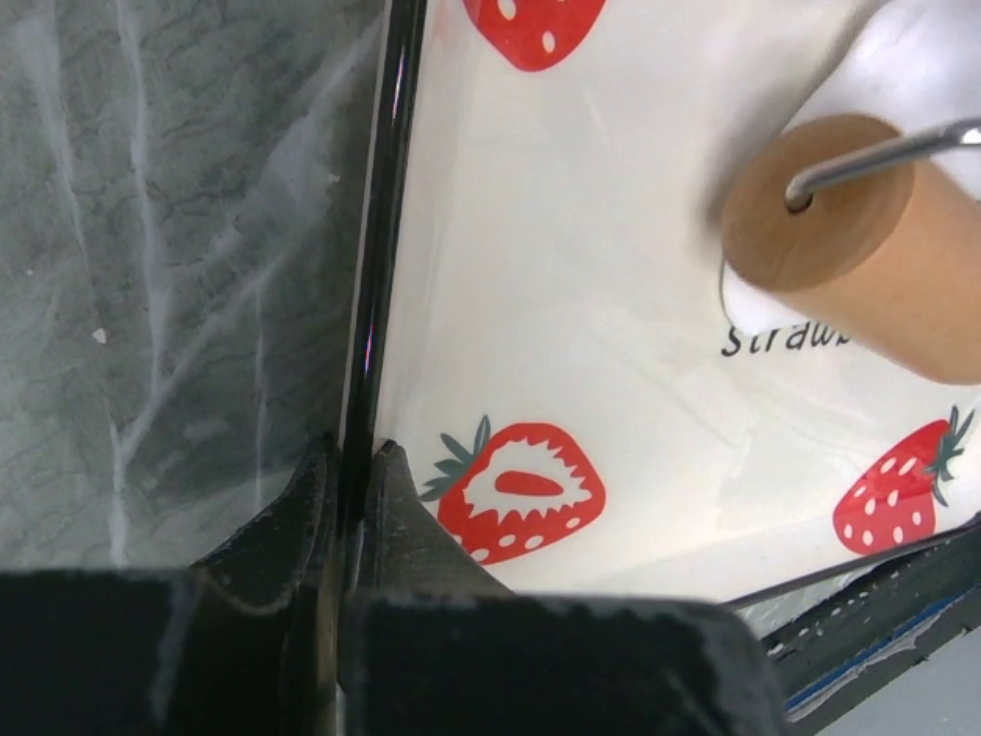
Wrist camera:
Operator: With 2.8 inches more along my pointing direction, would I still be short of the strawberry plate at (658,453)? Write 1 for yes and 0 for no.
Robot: 0
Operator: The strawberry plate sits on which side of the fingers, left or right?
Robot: My answer: right.
